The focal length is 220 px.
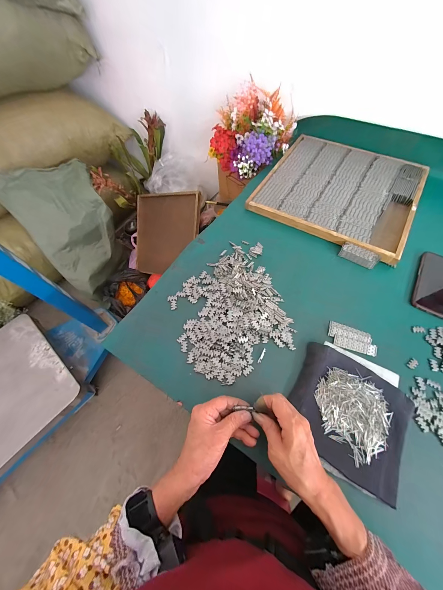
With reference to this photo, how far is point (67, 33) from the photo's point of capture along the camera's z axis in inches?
31.74

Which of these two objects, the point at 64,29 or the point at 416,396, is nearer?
the point at 416,396

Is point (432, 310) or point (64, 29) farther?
point (64, 29)

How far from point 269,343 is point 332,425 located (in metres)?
0.17

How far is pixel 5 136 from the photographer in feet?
2.97

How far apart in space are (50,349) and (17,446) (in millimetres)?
327

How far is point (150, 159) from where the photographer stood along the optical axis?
43.59 inches

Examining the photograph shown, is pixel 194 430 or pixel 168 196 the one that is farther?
pixel 168 196

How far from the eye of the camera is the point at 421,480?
330 millimetres

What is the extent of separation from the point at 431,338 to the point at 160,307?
0.56 m

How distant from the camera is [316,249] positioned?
1.794ft

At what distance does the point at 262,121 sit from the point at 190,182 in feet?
1.53

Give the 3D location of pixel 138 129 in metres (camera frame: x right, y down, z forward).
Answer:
(-0.408, -0.816, 1.062)

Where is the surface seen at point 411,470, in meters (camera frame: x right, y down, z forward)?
(0.295, 0.273, 0.334)

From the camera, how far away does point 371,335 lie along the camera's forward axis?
43.9cm

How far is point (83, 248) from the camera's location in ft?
3.38

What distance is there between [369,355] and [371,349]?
1.4cm

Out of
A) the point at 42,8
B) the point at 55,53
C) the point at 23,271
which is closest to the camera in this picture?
the point at 23,271

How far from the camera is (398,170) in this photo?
2.073 feet

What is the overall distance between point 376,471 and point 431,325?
0.30 metres

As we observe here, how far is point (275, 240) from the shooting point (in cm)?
56.6

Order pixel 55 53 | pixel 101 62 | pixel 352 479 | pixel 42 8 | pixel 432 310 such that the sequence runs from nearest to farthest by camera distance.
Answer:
pixel 352 479 < pixel 432 310 < pixel 42 8 < pixel 55 53 < pixel 101 62

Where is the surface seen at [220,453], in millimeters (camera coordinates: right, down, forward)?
(-2, 219, 298)
